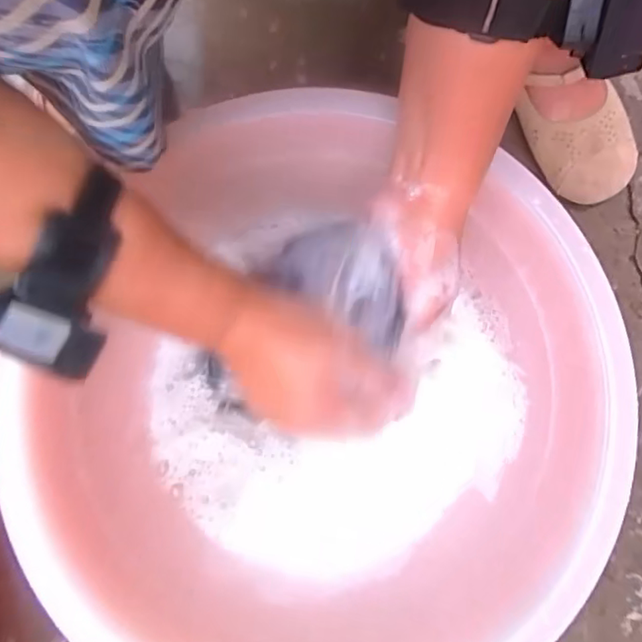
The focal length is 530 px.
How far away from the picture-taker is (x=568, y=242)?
34.8 centimetres

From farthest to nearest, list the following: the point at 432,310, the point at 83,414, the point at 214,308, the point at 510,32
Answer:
1. the point at 83,414
2. the point at 432,310
3. the point at 214,308
4. the point at 510,32

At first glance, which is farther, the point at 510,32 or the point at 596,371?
the point at 596,371

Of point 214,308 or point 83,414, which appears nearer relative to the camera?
point 214,308

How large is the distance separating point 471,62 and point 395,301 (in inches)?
5.49

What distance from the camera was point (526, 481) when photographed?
37.5 cm

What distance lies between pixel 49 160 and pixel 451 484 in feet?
1.194

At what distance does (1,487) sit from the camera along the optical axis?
0.334 metres

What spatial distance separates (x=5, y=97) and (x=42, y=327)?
0.372 feet

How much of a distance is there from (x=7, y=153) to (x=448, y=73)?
221 millimetres

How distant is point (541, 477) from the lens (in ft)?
1.189

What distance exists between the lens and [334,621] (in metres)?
0.366

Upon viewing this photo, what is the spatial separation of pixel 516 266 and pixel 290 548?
27.8 cm

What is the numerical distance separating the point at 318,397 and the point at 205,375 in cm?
18.3

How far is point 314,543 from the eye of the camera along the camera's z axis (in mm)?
436

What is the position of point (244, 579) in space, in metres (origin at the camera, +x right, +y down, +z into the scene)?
(-0.055, 0.182, 0.404)

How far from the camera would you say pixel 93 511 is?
371 mm

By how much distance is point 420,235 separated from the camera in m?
0.318

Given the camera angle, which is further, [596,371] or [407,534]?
[407,534]

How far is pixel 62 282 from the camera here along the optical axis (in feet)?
0.932

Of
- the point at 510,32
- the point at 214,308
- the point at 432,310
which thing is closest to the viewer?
the point at 510,32

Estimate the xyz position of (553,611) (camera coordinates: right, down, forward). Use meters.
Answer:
(0.131, 0.160, 0.316)

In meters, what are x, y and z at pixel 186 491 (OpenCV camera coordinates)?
(-0.107, 0.131, 0.438)
